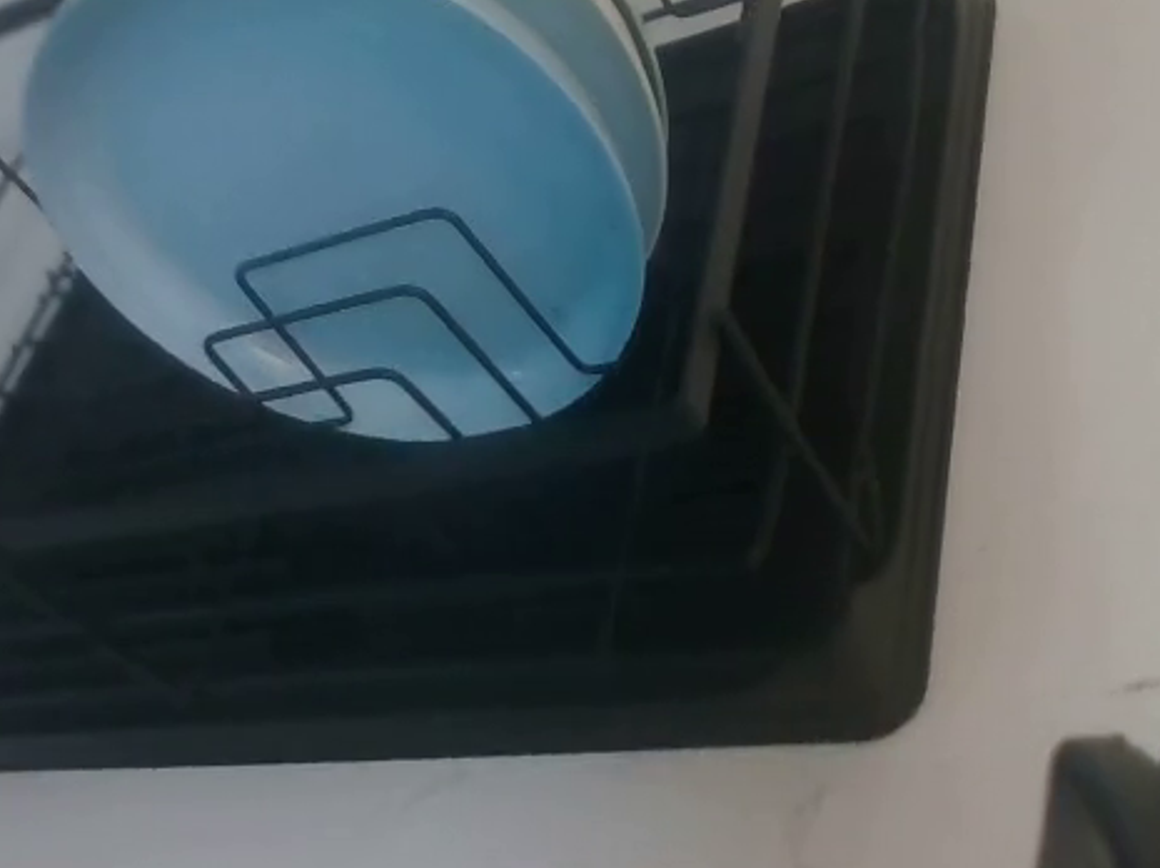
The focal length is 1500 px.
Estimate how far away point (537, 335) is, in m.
0.47
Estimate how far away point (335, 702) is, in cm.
46.4
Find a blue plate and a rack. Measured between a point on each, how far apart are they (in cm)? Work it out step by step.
Blue plate: pixel (238, 103), depth ≈ 43.7 cm
Rack: pixel (749, 485), depth ≈ 40.5 cm
Difference in the image plane ≈ 18.2 cm
Depth difference = 43.7 − 40.5 = 3.2 cm
Total distance = √(difference in the image plane² + depth difference²) = √(18.2² + 3.2²) = 18.5 cm
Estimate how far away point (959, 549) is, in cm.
40.8
